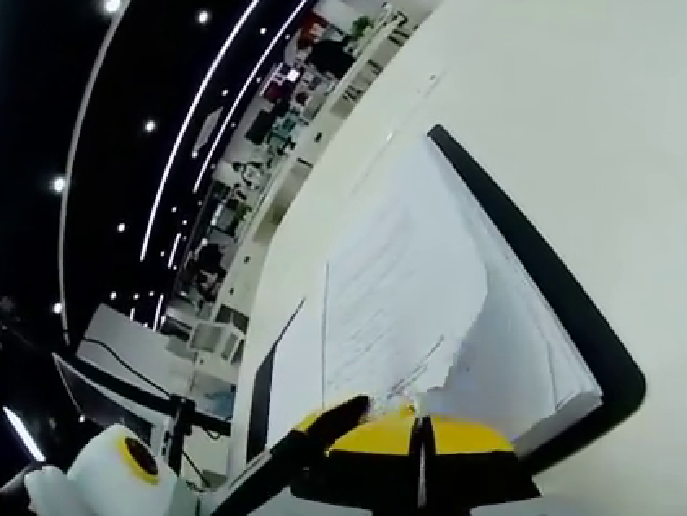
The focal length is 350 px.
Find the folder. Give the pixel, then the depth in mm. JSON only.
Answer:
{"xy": [533, 264], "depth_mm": 143}

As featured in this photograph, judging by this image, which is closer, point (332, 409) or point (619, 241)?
point (619, 241)

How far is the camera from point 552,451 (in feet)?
0.31

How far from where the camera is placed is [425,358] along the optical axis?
17.0cm

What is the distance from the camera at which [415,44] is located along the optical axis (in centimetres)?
70.9

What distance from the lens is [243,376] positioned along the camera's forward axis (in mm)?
679

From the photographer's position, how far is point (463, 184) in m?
0.23

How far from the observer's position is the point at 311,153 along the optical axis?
236.7 cm

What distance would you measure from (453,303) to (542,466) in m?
0.10

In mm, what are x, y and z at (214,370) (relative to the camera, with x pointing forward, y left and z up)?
(3337, 1413, -1147)

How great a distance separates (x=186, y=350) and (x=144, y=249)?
2755 millimetres

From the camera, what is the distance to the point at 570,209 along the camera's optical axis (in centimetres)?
13.6

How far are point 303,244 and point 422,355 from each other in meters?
0.50

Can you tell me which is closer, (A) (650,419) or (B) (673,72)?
(A) (650,419)

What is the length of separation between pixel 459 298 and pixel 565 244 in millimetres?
61

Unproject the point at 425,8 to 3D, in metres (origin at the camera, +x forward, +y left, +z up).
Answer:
(2.031, -0.502, 1.876)

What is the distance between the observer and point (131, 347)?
13.200 ft

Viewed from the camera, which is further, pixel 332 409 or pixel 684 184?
pixel 332 409
